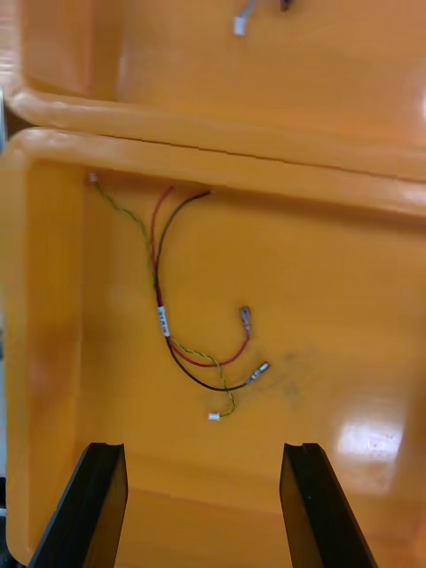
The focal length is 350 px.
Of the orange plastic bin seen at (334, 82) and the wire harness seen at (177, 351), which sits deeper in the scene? wire harness
